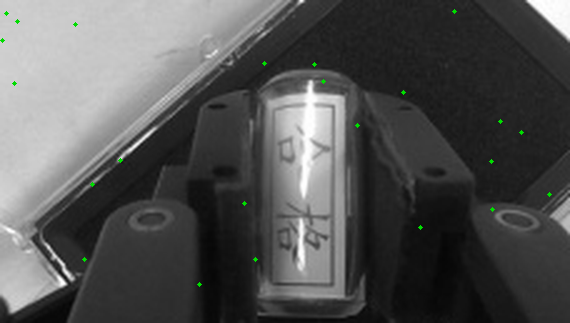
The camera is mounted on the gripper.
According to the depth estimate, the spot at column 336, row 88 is 0.110 meters from the camera.
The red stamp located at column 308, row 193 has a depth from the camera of 0.104 meters.
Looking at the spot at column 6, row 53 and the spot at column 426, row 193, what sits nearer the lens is the spot at column 426, row 193.
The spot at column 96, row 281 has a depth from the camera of 0.065 meters.
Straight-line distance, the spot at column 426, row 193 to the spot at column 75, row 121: 0.109 meters.
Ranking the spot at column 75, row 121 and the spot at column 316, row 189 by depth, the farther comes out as the spot at column 75, row 121.
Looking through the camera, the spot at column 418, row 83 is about 0.139 meters away.
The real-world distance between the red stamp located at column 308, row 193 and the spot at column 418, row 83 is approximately 0.052 meters.
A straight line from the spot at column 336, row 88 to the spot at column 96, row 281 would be 0.063 meters long.
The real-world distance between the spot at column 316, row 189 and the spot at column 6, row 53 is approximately 0.110 meters.
